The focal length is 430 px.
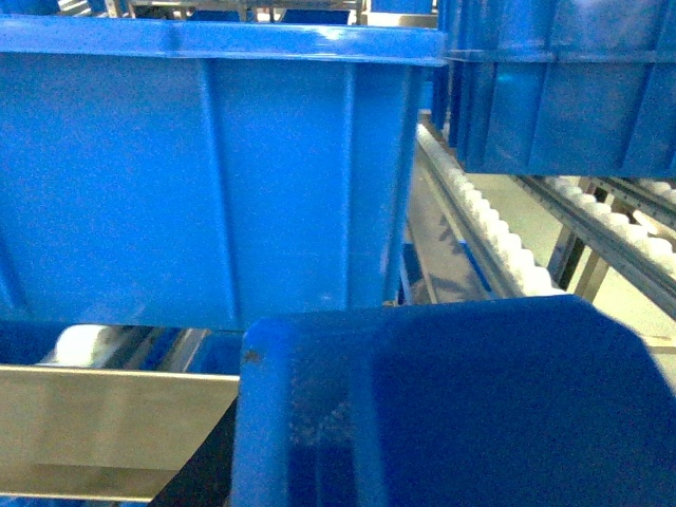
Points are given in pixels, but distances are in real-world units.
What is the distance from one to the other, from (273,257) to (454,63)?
530 mm

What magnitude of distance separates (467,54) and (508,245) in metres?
0.31

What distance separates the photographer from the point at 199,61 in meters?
0.18

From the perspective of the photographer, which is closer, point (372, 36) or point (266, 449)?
point (266, 449)

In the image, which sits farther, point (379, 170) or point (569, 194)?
point (569, 194)

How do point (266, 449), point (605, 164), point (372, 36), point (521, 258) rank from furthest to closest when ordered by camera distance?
point (605, 164)
point (521, 258)
point (372, 36)
point (266, 449)

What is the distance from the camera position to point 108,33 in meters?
0.17

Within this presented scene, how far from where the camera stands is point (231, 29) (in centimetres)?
17.2

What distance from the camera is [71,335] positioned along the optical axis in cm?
26.0

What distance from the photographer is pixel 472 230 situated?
494mm

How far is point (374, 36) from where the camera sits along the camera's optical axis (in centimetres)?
17.4

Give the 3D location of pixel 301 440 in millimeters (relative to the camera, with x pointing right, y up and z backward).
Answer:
(-7, -25, -60)

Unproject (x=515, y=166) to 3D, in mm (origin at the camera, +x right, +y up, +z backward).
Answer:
(243, 144, -624)

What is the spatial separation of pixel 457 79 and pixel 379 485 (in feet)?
2.23

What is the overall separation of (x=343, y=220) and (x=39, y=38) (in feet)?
0.49

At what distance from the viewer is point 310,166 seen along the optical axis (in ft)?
0.69

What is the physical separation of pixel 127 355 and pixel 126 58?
17.9cm

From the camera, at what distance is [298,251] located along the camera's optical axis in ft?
0.76

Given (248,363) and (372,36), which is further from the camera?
(372,36)

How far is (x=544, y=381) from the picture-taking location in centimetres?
5.8

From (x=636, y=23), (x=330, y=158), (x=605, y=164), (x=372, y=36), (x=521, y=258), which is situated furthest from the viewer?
(x=605, y=164)

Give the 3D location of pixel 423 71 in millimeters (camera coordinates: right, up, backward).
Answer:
(34, 89, -196)

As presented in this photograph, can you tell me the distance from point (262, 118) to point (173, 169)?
0.05 metres
